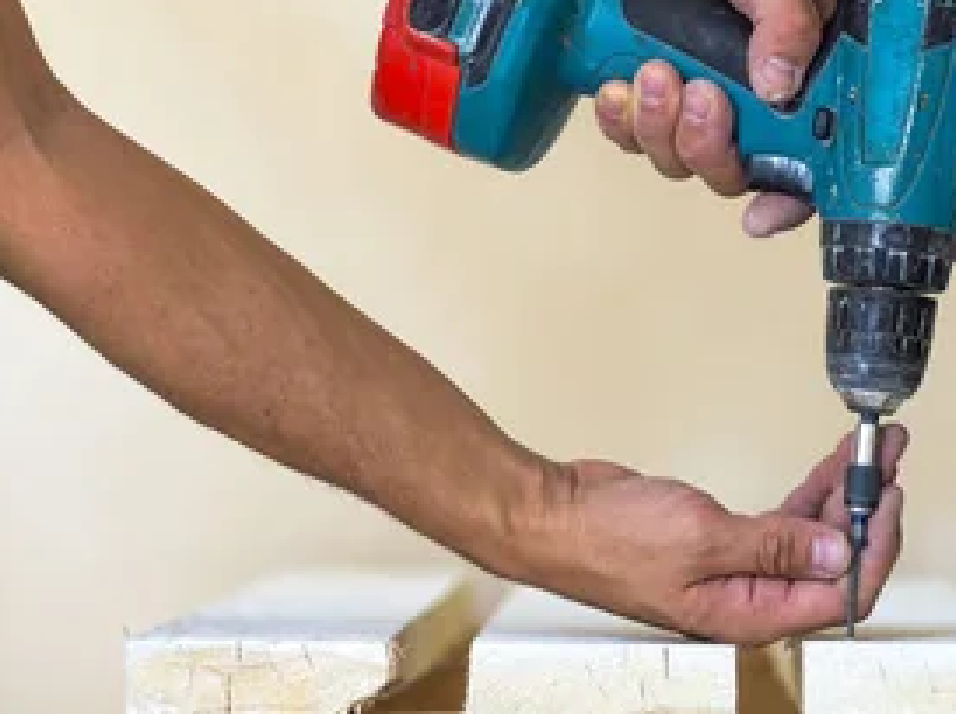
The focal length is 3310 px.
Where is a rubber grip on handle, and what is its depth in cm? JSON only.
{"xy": [688, 19], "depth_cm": 136.5}
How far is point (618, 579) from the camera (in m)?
1.224
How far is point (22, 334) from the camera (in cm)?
173.0
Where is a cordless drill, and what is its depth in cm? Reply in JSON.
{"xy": [814, 148], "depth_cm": 133.8}
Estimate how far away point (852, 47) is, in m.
1.313
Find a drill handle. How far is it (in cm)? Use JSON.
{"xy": [695, 50], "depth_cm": 136.2}
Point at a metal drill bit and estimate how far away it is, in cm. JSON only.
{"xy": [863, 502], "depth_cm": 127.6}
